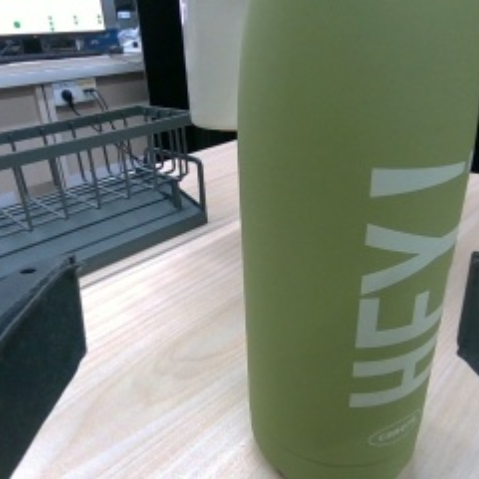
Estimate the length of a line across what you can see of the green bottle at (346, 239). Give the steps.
Physical size ≈ 6.1 cm
Endpoints: (242, 239), (456, 239)
Apparent size = 456 - 242 = 214 px
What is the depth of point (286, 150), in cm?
11.0
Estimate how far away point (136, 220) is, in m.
0.383
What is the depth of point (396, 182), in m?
0.105
